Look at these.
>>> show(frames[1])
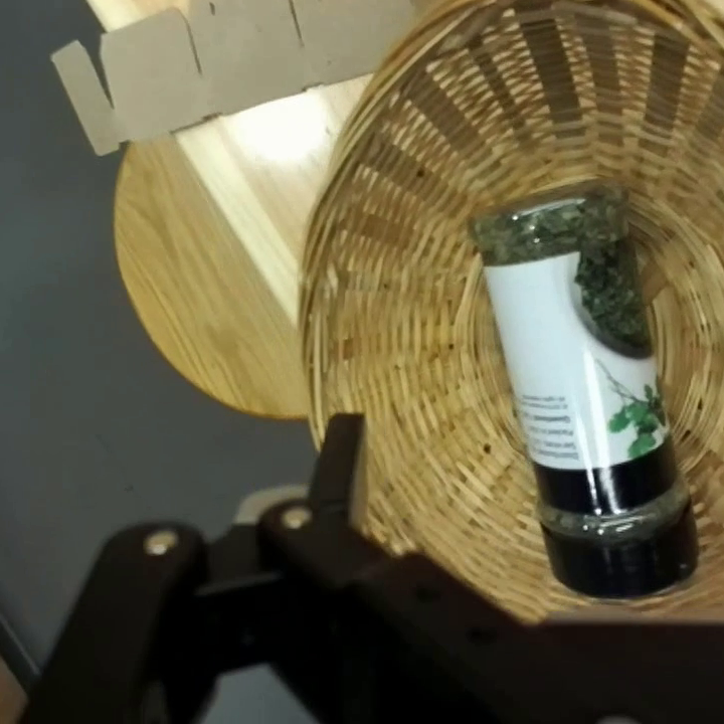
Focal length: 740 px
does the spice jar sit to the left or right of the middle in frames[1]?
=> right
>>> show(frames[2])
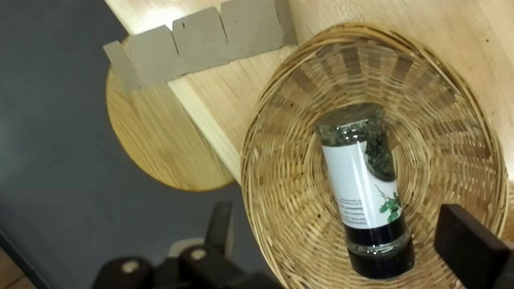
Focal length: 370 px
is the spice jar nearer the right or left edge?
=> right
